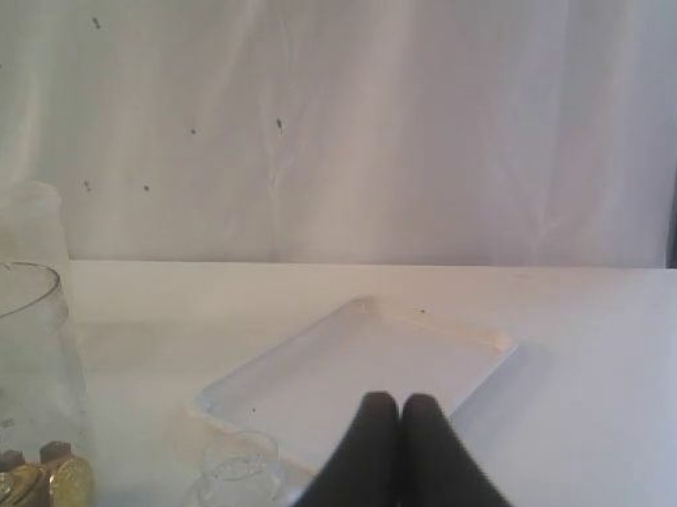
The gripper tips — how far from the white tray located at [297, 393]? -> 0.399 m
Gripper needs to go left or right to reach the measuring cup located at [32, 503]? -> Left
Where is the gold embossed disc located at [70, 485] relative to my fingertips, in my own frame? -> Left: 0.175 m; down: 0.154 m; forward: 0.199 m
